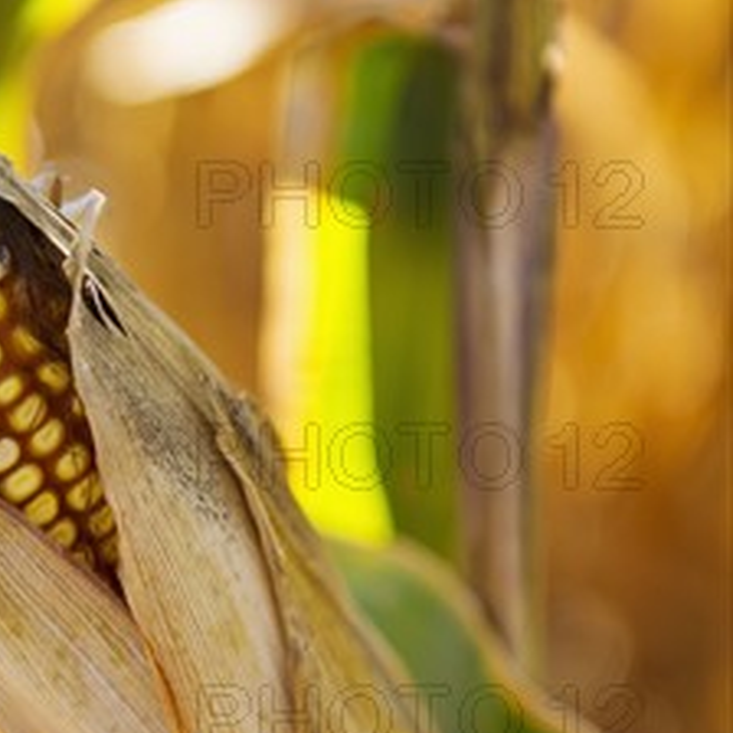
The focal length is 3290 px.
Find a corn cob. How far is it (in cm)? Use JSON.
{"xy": [11, 381], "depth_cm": 48.6}
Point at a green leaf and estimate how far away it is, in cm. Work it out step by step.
Location: (407, 273)
Edges: (394, 37), (440, 554)
Size in the image = √((440 − 394)² + (554 − 37)²) = 519 px
True size ≈ 9.5 cm
Depth = focal length × true size ÷ size in the image = 3290 × 9.5 ÷ 519 = 60.2 cm
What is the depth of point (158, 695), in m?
0.506
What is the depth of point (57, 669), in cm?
50.1
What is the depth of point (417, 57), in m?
0.583
